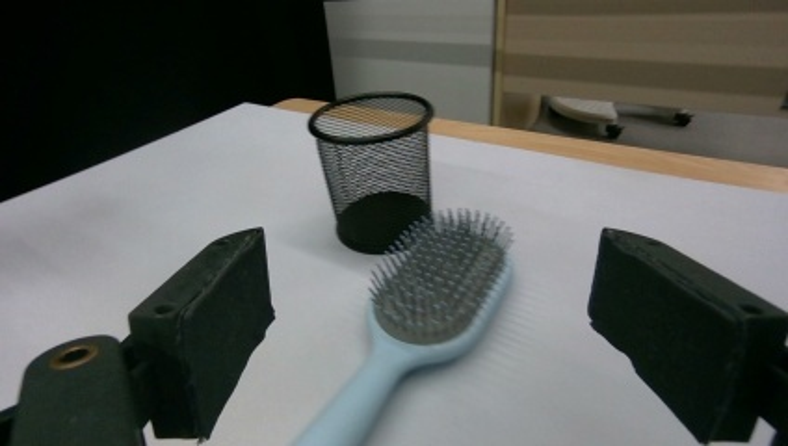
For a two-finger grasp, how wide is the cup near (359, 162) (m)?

0.08 m

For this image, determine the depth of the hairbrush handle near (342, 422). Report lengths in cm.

19 cm

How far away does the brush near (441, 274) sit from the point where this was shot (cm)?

25 cm

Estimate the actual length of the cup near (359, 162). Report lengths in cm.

13 cm

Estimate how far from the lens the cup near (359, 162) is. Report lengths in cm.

27 cm

